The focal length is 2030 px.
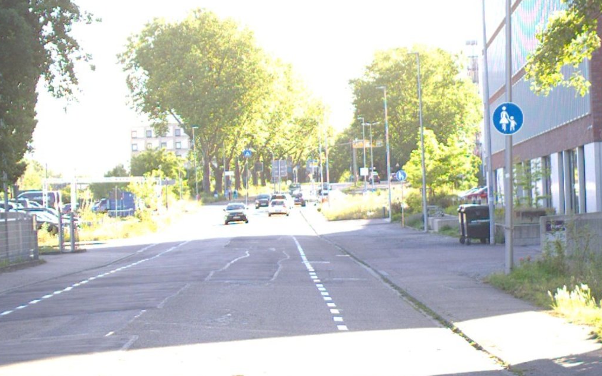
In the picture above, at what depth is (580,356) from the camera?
22282mm

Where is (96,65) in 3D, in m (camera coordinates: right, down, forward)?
(-5.83, -3.45, 57.70)

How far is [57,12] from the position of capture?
53.4 metres

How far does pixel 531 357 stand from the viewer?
74.9 ft

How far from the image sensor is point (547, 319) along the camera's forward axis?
2990 centimetres

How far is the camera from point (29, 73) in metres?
56.3

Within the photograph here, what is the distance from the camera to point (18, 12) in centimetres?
5265

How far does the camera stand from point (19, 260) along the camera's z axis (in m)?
59.4

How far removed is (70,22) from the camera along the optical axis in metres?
57.4

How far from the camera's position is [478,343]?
25953 mm

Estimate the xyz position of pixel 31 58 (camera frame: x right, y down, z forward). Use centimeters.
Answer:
(-710, -339, 5351)
